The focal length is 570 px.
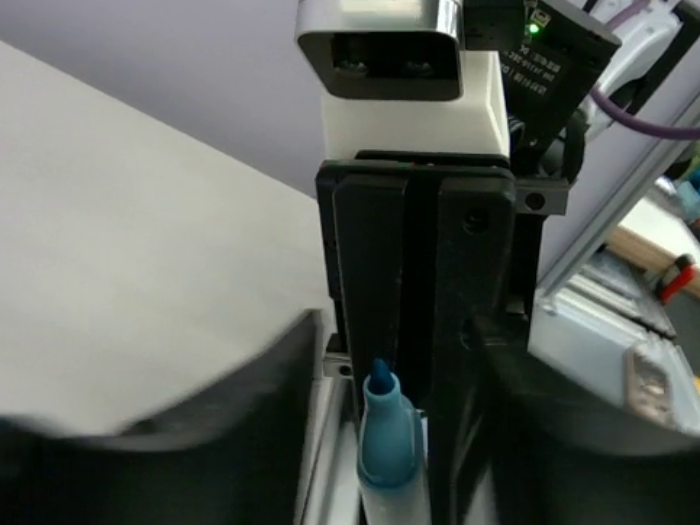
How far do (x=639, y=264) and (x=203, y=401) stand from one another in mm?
1148

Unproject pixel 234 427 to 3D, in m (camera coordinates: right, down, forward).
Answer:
(-0.015, 0.022, 0.078)

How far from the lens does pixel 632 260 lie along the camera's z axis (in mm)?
1069

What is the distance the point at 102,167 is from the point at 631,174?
670mm

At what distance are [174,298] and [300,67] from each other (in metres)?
0.373

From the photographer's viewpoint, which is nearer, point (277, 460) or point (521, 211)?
point (277, 460)

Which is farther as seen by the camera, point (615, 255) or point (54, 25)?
point (615, 255)

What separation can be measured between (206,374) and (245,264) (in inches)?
6.18

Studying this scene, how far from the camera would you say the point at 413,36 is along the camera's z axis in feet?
0.450

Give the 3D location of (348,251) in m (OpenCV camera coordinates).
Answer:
(0.000, -0.003, 0.169)

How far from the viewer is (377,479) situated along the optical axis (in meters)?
0.125

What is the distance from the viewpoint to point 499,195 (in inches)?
6.09

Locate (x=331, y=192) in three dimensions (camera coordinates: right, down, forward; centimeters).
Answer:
(-0.5, -2.1, 17.4)

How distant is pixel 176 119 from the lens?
81.9 cm

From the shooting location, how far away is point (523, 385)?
0.302 feet

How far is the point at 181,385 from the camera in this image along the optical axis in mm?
474

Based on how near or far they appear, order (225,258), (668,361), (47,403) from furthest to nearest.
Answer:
1. (668,361)
2. (225,258)
3. (47,403)

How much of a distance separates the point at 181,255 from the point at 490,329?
1.634 ft

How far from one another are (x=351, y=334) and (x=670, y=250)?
3.600 ft

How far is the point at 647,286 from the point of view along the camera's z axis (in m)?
1.087

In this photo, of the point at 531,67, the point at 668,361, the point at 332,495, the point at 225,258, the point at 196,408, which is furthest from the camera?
the point at 668,361

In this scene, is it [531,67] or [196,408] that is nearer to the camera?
[196,408]

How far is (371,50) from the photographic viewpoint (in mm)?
145
